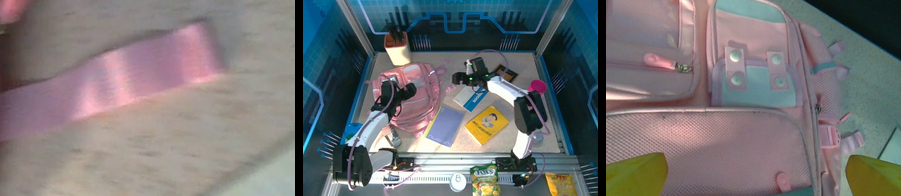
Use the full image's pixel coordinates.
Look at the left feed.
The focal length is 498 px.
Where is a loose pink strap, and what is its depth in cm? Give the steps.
Location: (118, 80)
Opposite edges: (97, 57), (114, 109)
Apparent size = sqrt((114 - 97)^2 + (109 - 57)^2) = 55 px
Real size: about 2.6 cm
Depth = focal length * real size / apparent size = 498 * 2.6 / 55 = 23.5 cm
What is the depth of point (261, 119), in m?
0.202
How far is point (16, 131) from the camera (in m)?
0.258
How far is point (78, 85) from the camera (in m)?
0.243
